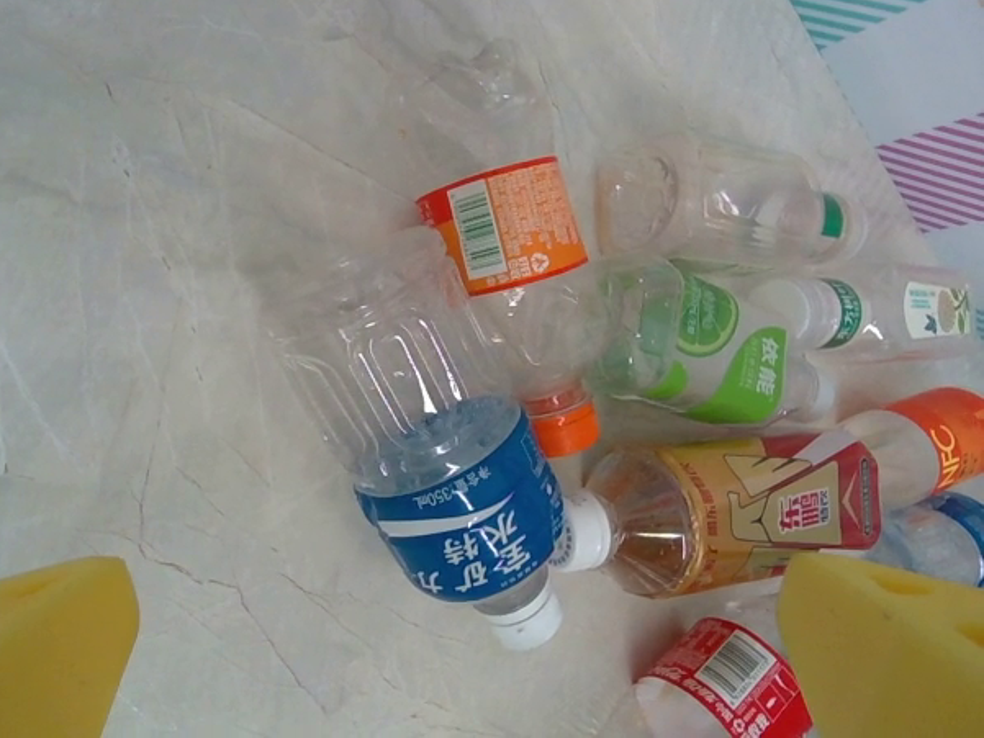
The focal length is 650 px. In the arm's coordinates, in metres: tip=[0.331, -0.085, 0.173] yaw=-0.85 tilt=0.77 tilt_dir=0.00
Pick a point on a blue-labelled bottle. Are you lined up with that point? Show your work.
Blue-labelled bottle: at (397, 373)
Going straight down, the gripper lands at: (213, 488)
Offset right in the picture ~ 0.038 m
Offset up in the picture ~ 0.037 m
Picture right, in the arm's axes = (cos(yaw), sin(yaw)) = (cos(-0.85), sin(-0.85)) = (0.660, -0.751)
Picture up, in the arm's axes = (-sin(yaw), cos(yaw)) = (0.751, 0.660)
Move = offset right * picture right + offset up * picture up = 0.038 * (0.660, -0.751) + 0.037 * (0.751, 0.660) = (0.053, -0.004) m
Target = tip + move = (0.331, -0.085) + (0.053, -0.004) = (0.384, -0.089) m
Length of the move = sqrt(0.053**2 + (-0.004)**2) = 0.053 m
Lined up (within 0.02 m)? 0.053 >= 0.02, so no
